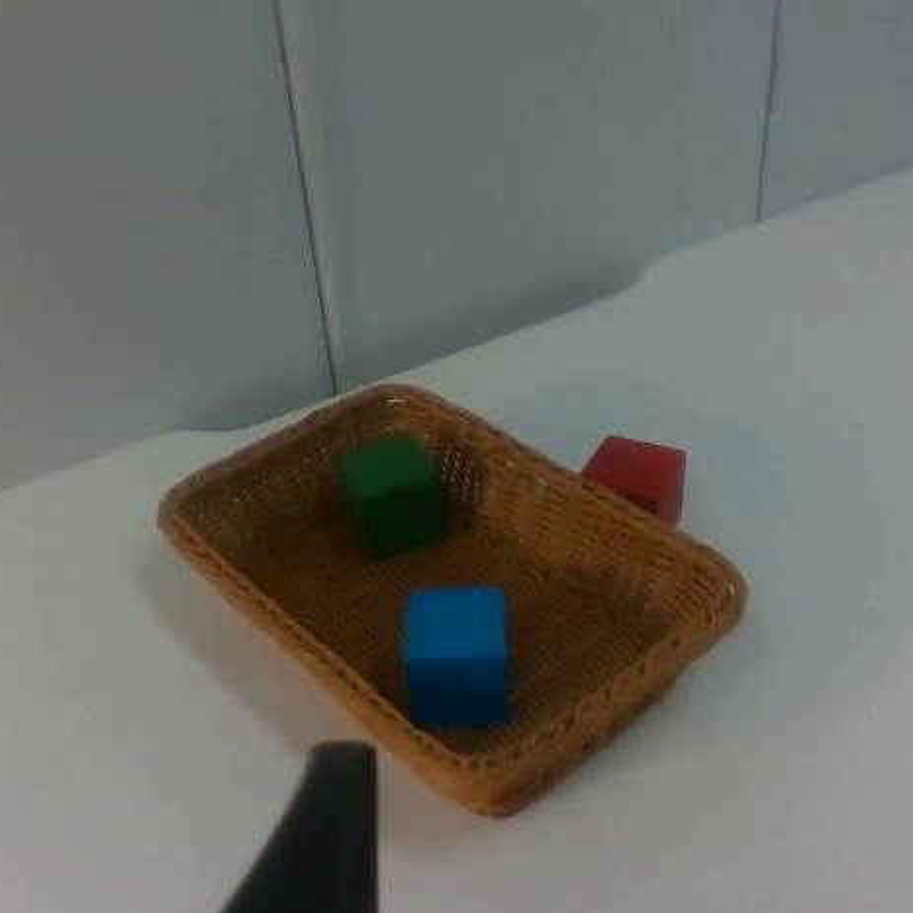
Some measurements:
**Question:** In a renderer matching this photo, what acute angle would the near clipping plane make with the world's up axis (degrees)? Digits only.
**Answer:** 36

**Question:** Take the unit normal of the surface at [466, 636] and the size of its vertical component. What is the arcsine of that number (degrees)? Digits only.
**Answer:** 89

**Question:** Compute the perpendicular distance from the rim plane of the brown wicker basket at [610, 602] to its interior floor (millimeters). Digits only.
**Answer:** 55

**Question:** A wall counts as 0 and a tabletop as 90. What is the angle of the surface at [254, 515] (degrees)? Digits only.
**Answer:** 20

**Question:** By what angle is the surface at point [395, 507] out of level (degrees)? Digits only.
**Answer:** 90

